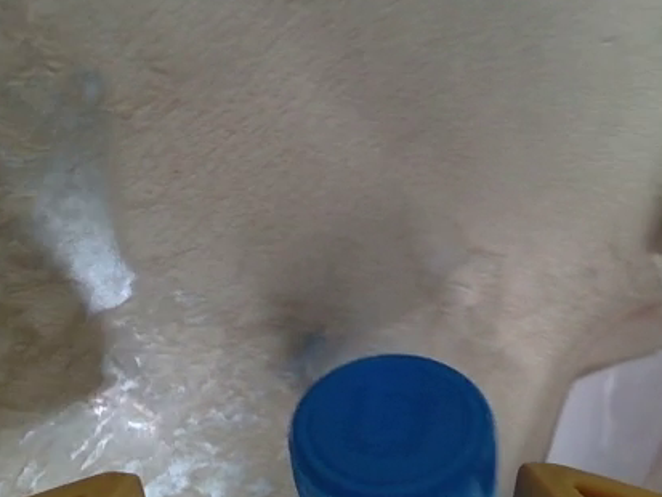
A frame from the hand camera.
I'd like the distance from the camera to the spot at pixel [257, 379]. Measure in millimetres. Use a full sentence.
The estimated depth of the spot at pixel [257, 379] from the camera is 113 mm.
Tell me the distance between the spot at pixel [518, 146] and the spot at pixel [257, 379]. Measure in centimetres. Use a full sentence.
The direct distance between the spot at pixel [518, 146] and the spot at pixel [257, 379] works out to 6.4 cm.
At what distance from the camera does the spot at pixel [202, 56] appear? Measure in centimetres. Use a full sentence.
The depth of the spot at pixel [202, 56] is 8.3 cm.
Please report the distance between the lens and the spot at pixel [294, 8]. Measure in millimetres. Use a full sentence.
The camera is separated from the spot at pixel [294, 8] by 85 mm.
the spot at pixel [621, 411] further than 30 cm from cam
no
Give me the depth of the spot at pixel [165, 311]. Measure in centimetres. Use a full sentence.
From where the picture was taken, the spot at pixel [165, 311] is about 9.8 cm away.
